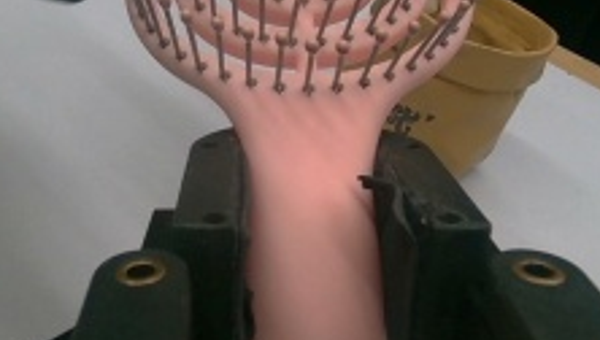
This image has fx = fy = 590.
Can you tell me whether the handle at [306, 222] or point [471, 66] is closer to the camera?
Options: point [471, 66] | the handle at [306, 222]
the handle at [306, 222]
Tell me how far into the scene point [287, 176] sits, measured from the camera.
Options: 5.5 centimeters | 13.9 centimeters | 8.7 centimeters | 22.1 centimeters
8.7 centimeters
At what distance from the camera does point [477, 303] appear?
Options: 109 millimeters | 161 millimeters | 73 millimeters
73 millimeters
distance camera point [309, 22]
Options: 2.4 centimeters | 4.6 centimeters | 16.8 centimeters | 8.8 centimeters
8.8 centimeters
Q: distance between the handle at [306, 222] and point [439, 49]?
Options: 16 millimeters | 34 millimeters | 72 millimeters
34 millimeters
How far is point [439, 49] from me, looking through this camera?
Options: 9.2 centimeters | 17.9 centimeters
9.2 centimeters
